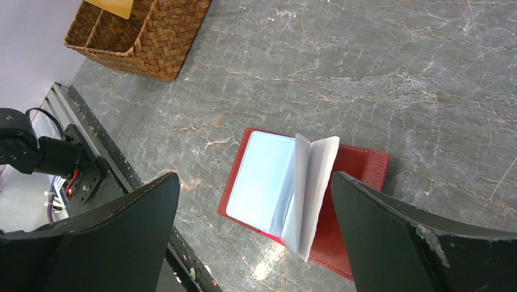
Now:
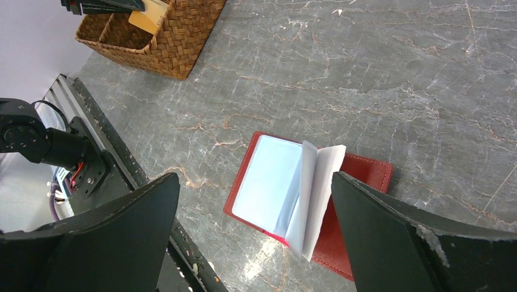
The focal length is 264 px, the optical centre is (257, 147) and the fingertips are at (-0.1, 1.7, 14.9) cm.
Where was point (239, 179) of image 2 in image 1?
[232, 178]
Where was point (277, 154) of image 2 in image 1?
[269, 150]
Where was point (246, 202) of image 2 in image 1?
[239, 202]
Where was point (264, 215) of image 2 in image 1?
[258, 215]
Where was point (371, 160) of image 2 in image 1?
[366, 150]
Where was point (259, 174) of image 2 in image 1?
[252, 172]
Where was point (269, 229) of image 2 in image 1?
[265, 228]
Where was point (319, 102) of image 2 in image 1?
[311, 93]
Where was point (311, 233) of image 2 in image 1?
[308, 231]
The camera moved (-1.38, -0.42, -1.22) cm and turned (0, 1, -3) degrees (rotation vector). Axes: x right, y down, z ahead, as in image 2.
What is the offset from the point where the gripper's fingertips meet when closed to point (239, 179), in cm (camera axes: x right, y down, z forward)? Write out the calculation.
Match in image 1: (232, 178)
Lens distortion: small
Corrected for the turn = (232, 178) rotated by (0, -1, 3) degrees = (226, 177)
Parallax in x = 226 - 239 = -13 px
Pixels from centre = 226 - 257 = -31 px
Depth = (focal length * move right - pixels from centre * move ahead) / parallax = (264 * (-1.38) - (-31) * (-1.22)) / (-13) = (-364.32 - 37.82) / (-13) = -402.14 / (-13) = 30.9 cm
Right of the camera = (x - centre x) * depth / focal length = (239 - 257) * 30.9 / 264 = -2.1 cm
Down from the camera = (y - centre y) * depth / focal length = (179 - 147) * 30.9 / 264 = 3.7 cm
From the fingertips = (right, down, depth) - fingertips = (-2.1, 3.7, 30.9) - (-0.1, 1.7, 14.9) = (-2.0, 2.0, 16.0) cm
Between the fingers? no
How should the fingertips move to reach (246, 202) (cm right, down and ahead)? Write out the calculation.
Match in image 1: (239, 202)
Lens distortion: small
Corrected for the turn = (239, 202) rotated by (0, -1, 3) degrees = (232, 201)
Parallax in x = 232 - 246 = -14 px
Pixels from centre = 232 - 257 = -25 px
Depth = (focal length * move right - pixels from centre * move ahead) / parallax = (264 * (-1.38) - (-25) * (-1.22)) / (-14) = (-364.32 - 30.5) / (-14) = -394.82 / (-14) = 28.2 cm
Right of the camera = (x - centre x) * depth / focal length = (246 - 257) * 28.2 / 264 = -1.2 cm
Down from the camera = (y - centre y) * depth / focal length = (202 - 147) * 28.2 / 264 = 5.9 cm
From the fingertips = (right, down, depth) - fingertips = (-1.2, 5.9, 28.2) - (-0.1, 1.7, 14.9) = (-1.1, 4.2, 13.3) cm
Between the fingers? no
